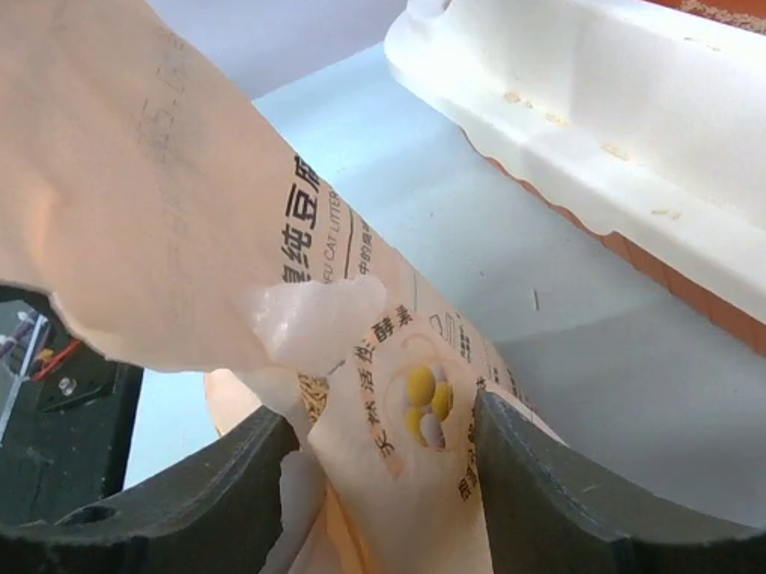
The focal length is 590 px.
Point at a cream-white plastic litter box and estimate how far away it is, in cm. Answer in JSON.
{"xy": [655, 139], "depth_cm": 22.8}
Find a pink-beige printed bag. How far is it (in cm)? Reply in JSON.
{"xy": [399, 380], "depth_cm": 13.9}
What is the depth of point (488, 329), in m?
0.366
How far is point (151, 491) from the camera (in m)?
0.085
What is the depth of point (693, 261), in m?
0.217
